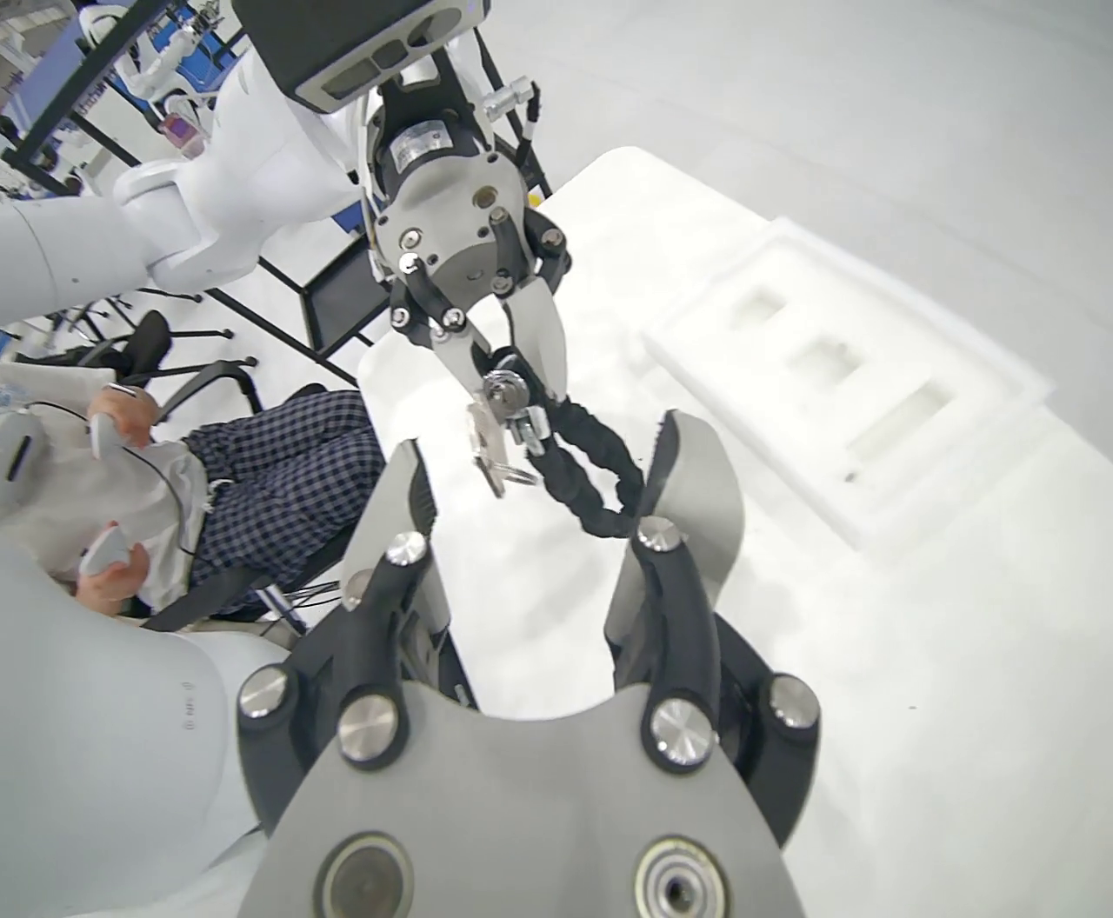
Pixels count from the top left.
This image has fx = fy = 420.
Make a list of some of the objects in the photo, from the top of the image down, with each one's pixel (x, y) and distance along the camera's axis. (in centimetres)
1. black office chair: [136, 357]; 172.7 cm
2. white foam tray: [869, 398]; 36.0 cm

